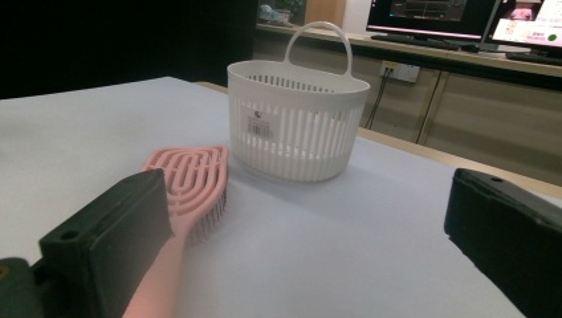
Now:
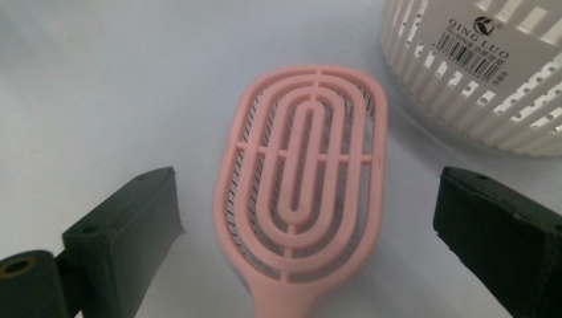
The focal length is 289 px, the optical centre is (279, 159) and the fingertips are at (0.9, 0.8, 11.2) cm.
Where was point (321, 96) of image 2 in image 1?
[197, 152]
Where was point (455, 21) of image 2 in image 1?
[249, 116]
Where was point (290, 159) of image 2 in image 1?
[179, 170]
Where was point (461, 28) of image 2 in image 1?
[252, 118]
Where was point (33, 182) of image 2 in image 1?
out of view
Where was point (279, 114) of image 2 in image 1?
[173, 158]
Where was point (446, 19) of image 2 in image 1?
[246, 117]
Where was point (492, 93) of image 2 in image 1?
[273, 143]
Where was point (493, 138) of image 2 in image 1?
[287, 171]
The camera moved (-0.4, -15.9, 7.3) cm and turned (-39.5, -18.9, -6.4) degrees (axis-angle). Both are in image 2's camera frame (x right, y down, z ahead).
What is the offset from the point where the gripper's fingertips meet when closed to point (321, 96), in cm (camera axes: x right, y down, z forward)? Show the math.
In image 1: (197, 152)
Lens distortion: small
Corrected for the turn = (197, 152) rotated by (39.5, 18.9, 6.4) degrees = (304, -94)
Disparity in y = -94 − 96 = -190 px
Pixels from centre = -94 − 159 = -253 px
Depth = (focal length × move down − pixels from centre × move ahead) ÷ disparity = (289 × (-15.9) − (-253) × 7.3) ÷ (-190) = (-4595.1 − (-1846.9)) ÷ (-190) = -2748.2 ÷ (-190) = 14.5 cm
Right of the camera = (x − centre x) × depth ÷ focal length = (321 − 279) × 14.5 ÷ 289 = 2.1 cm
Down from the camera = (y − centre y) × depth ÷ focal length = (96 − 159) × 14.5 ÷ 289 = -3.2 cm
From the fingertips = (right, down, depth) − fingertips = (2.1, -3.2, 14.5) − (0.9, 0.8, 11.2) = (1.2, -4.0, 3.3) cm
If I closed now, would that point be between the fingertips? no
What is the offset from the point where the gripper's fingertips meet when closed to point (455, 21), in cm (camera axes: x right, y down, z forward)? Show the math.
In image 1: (249, 116)
Lens distortion: small
Corrected for the turn = (249, 116) rotated by (39.5, 18.9, 6.4) degrees = (383, -169)
Disparity in y = -169 − 21 = -190 px
Pixels from centre = -169 − 159 = -328 px
Depth = (focal length × move down − pixels from centre × move ahead) ÷ disparity = (289 × (-15.9) − (-328) × 7.3) ÷ (-190) = (-4595.1 − (-2394.4)) ÷ (-190) = -2200.7 ÷ (-190) = 11.6 cm
Right of the camera = (x − centre x) × depth ÷ focal length = (455 − 279) × 11.6 ÷ 289 = 7.1 cm
Down from the camera = (y − centre y) × depth ÷ focal length = (21 − 159) × 11.6 ÷ 289 = -5.5 cm
From the fingertips = (right, down, depth) − fingertips = (7.1, -5.5, 11.6) − (0.9, 0.8, 11.2) = (6.2, -6.3, 0.4) cm
If I closed now, would that point be between the fingertips? no
